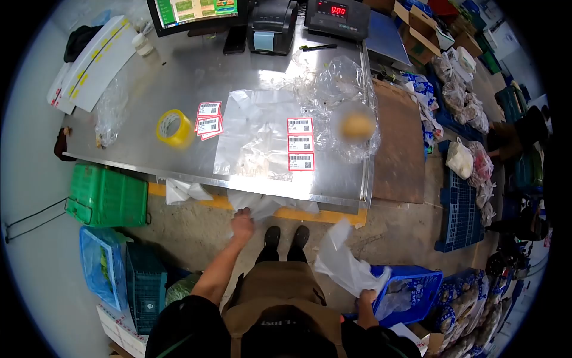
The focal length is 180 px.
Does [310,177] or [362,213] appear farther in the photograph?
[362,213]

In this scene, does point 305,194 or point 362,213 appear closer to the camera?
point 305,194

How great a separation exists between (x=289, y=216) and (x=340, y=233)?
21.89 inches

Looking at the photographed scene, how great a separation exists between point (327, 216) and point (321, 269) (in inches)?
18.63

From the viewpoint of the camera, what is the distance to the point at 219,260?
1.369 ft

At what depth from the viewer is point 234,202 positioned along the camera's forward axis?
0.759 m

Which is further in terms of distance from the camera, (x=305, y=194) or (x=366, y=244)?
(x=366, y=244)

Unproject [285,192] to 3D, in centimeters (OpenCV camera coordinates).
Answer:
(1.8, 2.8, 47.4)

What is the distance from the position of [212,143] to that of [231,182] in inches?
5.10

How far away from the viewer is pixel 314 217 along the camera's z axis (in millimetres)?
1275

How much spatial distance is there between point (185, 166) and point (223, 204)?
0.839m

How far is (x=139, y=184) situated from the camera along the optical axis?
115.9cm

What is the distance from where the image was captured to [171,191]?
0.673 meters

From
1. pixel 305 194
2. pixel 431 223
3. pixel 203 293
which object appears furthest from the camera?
pixel 431 223

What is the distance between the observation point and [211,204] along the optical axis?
127.4cm

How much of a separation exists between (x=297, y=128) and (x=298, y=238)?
2.951 feet

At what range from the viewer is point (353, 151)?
1.546ft

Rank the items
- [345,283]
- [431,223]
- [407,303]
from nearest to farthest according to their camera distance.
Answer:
[345,283] → [407,303] → [431,223]

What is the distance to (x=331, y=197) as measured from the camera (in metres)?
0.464

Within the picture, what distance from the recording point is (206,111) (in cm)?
49.1

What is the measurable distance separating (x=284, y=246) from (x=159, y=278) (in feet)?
2.848

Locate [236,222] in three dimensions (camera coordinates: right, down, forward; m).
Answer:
(-0.135, 0.134, 0.571)

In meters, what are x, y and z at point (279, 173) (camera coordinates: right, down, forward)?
(0.002, -0.021, 0.482)
